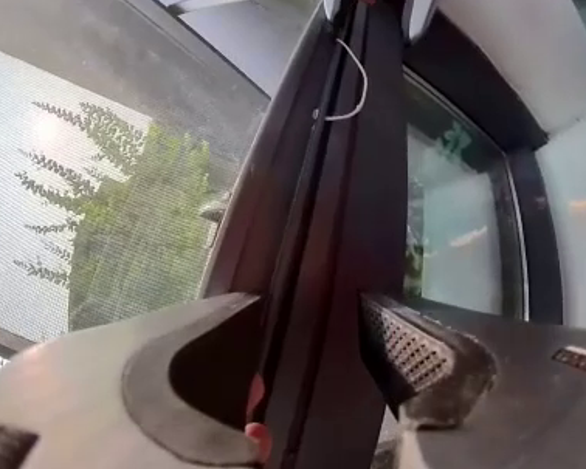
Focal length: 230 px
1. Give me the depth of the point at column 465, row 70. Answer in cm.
About 34.4cm.
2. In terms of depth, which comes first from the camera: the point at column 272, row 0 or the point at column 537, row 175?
The point at column 272, row 0.
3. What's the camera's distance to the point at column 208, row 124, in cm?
About 45.1cm.
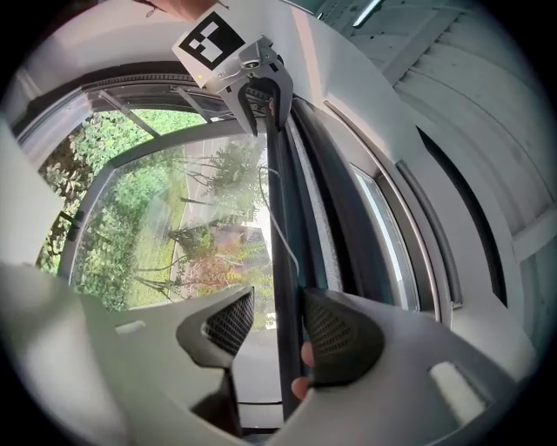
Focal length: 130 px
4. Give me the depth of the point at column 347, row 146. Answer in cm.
About 49.5cm.
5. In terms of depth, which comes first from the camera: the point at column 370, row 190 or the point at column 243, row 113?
The point at column 243, row 113.
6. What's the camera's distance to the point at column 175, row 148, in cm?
About 35.0cm.
